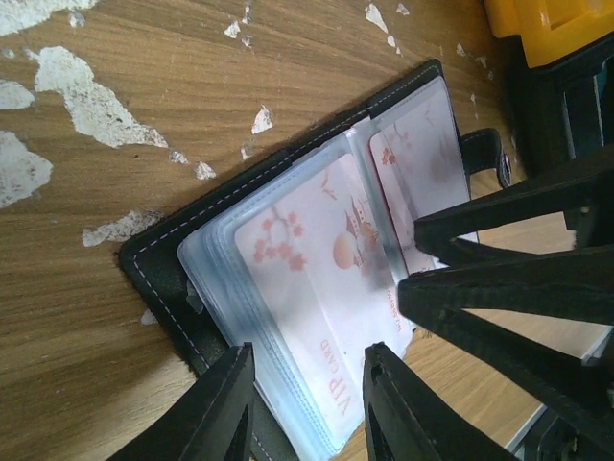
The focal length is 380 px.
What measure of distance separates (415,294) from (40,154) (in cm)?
10.8

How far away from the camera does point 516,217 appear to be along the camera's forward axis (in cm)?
13.3

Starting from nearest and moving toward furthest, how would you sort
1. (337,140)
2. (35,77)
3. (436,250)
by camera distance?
(35,77), (337,140), (436,250)

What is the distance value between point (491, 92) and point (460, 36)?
0.04m

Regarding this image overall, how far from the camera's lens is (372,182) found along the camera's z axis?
14.0 centimetres

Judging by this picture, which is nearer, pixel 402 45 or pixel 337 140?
pixel 337 140

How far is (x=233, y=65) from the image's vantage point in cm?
10.7

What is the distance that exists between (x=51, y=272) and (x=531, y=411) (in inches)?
13.88

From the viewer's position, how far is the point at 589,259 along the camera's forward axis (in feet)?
0.31

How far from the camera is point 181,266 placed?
9.9 centimetres

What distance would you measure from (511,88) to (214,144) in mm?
195

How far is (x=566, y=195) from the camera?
0.405 feet

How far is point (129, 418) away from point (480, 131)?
0.18m

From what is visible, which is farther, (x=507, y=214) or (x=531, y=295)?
(x=507, y=214)

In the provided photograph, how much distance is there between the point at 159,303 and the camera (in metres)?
0.10

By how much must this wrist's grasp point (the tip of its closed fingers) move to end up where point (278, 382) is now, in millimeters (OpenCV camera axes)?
(-9, 10, 18)

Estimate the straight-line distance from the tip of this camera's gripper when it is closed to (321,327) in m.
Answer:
0.03

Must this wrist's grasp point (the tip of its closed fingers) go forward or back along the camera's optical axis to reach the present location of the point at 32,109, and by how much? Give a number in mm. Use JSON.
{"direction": "back", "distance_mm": 17}

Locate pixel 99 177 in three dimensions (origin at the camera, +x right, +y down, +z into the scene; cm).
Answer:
(-4.8, -1.3, 8.7)

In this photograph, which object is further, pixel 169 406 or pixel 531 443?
pixel 531 443

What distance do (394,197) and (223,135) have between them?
0.241 feet

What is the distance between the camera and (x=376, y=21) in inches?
5.72

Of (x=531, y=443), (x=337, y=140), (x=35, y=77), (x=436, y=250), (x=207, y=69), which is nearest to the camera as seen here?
(x=35, y=77)

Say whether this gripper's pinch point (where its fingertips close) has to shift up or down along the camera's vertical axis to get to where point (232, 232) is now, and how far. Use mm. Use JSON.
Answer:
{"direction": "up", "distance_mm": 35}

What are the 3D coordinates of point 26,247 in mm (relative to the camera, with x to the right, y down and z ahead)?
(-60, 3, 79)

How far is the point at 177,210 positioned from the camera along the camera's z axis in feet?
0.33

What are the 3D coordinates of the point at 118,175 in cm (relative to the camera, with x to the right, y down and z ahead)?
(-4.5, -1.4, 9.0)
